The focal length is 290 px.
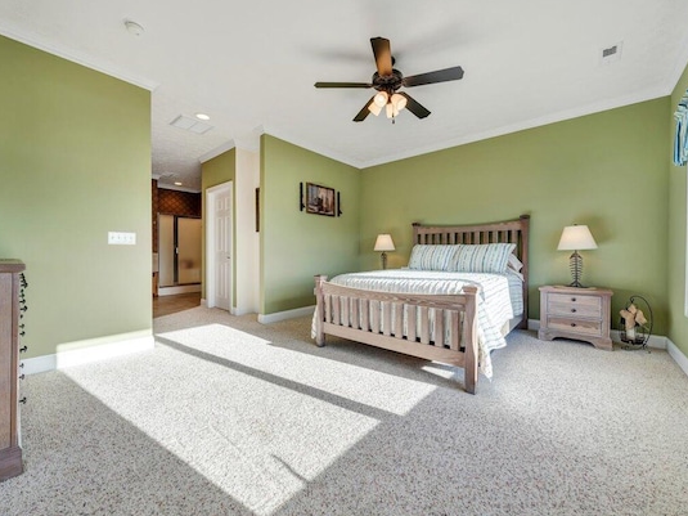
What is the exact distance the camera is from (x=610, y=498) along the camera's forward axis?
109cm

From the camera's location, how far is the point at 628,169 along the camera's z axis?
2981mm

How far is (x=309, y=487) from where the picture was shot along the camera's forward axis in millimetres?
1207

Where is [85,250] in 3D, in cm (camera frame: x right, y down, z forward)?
(-222, -7, 263)

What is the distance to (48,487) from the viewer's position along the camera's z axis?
4.09 feet

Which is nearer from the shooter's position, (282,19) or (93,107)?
(282,19)

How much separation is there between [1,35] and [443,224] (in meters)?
4.67

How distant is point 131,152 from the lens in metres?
2.87

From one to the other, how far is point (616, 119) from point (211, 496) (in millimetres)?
4614

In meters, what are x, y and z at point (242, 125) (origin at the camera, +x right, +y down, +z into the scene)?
(-1.32, -1.74, 3.91)

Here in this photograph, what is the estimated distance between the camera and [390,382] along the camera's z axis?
7.04 feet

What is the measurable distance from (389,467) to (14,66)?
374 cm

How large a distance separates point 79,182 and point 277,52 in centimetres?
201

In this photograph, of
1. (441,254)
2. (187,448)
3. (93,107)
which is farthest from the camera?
(441,254)

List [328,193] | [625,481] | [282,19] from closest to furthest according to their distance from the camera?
[625,481] < [282,19] < [328,193]

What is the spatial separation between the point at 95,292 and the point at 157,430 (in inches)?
67.0

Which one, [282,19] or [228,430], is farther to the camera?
[282,19]

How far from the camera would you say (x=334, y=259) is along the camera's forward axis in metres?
5.03

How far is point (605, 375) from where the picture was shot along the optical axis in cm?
220

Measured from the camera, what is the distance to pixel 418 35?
7.20 ft

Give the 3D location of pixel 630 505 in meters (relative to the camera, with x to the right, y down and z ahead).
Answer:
(1.08, 0.92, 1.06)

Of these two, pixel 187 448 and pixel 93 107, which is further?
pixel 93 107

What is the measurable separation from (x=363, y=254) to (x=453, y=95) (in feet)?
9.90
